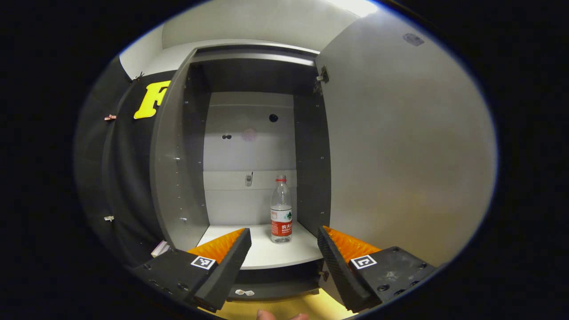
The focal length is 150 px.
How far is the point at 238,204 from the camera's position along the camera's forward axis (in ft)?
1.678

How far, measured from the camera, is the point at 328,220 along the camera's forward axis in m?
0.317

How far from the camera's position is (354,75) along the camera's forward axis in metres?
0.198

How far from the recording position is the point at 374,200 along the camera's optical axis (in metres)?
0.179

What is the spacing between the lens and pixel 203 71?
298 mm

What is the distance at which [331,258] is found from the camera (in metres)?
0.086

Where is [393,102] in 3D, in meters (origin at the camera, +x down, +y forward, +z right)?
(-0.094, 0.138, 0.154)

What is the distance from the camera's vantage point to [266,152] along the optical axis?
0.557 metres

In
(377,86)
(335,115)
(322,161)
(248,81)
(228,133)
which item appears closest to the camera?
(377,86)

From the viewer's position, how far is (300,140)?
52.7cm

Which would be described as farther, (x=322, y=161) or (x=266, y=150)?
(x=266, y=150)

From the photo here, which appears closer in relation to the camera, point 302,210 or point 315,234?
point 315,234

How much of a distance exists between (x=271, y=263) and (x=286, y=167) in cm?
40.8

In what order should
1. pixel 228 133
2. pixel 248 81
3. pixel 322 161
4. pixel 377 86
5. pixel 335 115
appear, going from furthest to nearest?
pixel 228 133 > pixel 248 81 > pixel 322 161 > pixel 335 115 > pixel 377 86

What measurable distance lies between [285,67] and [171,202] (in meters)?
0.500

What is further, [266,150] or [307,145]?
[266,150]

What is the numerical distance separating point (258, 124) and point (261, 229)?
0.468 meters

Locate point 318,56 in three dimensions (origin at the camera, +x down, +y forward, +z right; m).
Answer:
(-0.358, 0.303, 0.105)

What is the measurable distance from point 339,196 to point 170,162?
0.367 metres

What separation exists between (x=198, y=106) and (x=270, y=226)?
568 mm

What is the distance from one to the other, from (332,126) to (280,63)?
0.842ft

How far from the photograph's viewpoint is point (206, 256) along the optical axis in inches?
2.93

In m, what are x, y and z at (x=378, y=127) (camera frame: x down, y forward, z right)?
(-0.059, 0.175, 0.142)
